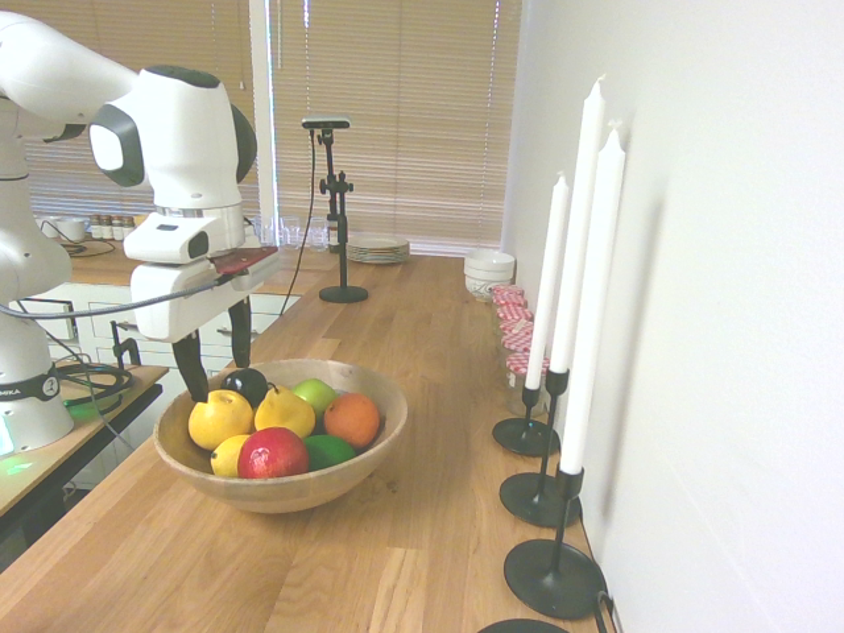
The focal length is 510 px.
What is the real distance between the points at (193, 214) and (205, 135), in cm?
7.7
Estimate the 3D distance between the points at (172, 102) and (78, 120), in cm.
29.9
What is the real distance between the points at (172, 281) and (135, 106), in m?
0.18
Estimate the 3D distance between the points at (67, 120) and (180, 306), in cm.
36.4
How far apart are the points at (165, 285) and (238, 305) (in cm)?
15.1
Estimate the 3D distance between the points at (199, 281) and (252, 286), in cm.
10.4
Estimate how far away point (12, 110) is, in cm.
73.3
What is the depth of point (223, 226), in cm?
52.9
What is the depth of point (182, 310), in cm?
51.4
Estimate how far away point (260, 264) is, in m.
0.66
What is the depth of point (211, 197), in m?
0.52
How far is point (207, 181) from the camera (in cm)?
50.9
